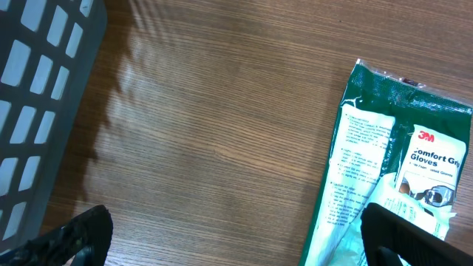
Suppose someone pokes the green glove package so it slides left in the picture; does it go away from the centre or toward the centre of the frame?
toward the centre

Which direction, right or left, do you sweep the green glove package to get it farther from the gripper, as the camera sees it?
right

